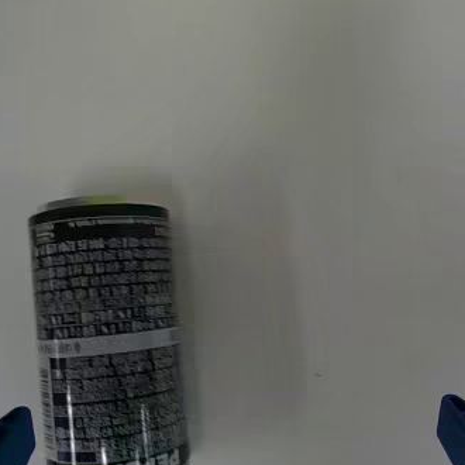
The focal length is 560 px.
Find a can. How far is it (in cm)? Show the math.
Location: (109, 351)
Edge pixels: (38, 358), (178, 345)
Apparent size = sqrt((178 - 38)**2 + (358 - 345)**2) = 141 px
True size ~ 4.9 cm
Depth = focal length * true size / apparent size = 560 * 4.9 / 141 = 19.5 cm
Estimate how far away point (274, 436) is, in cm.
21.8
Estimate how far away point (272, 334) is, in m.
0.220
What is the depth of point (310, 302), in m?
0.217
